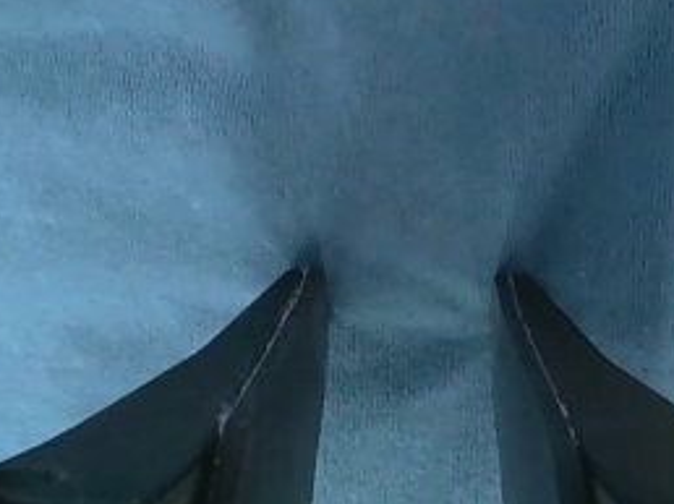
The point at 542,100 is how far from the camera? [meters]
Approximately 0.125 m.
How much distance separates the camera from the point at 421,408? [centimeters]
The depth is 15.6 cm.
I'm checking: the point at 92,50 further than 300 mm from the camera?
no
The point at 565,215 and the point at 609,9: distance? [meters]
Roughly 0.029 m.
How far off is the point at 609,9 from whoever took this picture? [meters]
Maybe 0.117 m.
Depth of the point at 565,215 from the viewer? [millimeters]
133 mm or so.
